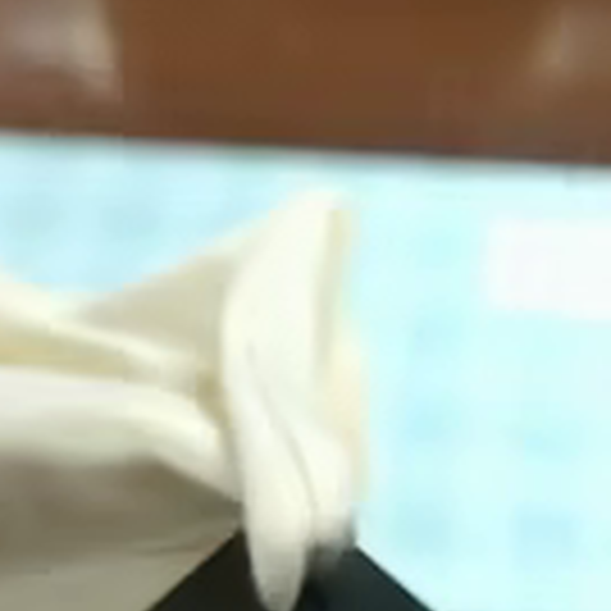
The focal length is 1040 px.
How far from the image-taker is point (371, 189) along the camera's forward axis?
0.802 m

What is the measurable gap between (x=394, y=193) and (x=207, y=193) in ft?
0.466

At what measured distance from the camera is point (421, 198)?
79.8 cm

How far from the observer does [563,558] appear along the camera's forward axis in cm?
64.4

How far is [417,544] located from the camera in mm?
648

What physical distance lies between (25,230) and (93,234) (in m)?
0.051

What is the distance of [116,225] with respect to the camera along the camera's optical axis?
2.543 ft

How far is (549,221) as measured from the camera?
2.571 feet

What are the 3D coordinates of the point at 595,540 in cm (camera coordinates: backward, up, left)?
(-65.1, -14.6, -18.0)

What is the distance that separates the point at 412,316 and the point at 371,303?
31 millimetres

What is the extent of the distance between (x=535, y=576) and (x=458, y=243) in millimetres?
254

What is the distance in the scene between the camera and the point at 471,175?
808 mm

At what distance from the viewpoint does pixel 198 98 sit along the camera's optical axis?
34.98 inches

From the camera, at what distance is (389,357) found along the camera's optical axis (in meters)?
0.723

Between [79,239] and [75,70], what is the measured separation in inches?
8.26

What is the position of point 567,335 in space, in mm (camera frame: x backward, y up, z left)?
(-732, -21, -182)

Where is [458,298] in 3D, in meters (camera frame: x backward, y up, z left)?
(-0.750, 0.005, -0.109)

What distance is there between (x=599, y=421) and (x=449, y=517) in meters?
0.124
